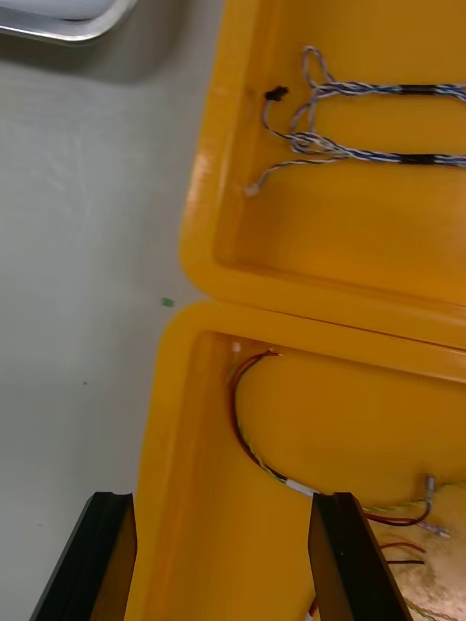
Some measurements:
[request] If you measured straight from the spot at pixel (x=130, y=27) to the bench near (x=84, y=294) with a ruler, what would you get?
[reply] 0.171 m
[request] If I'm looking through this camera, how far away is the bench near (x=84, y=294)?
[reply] 0.261 m
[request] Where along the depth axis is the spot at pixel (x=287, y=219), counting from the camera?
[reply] 0.244 m
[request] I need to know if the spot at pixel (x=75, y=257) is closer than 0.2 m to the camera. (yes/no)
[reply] No
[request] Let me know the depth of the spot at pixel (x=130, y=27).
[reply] 0.244 m
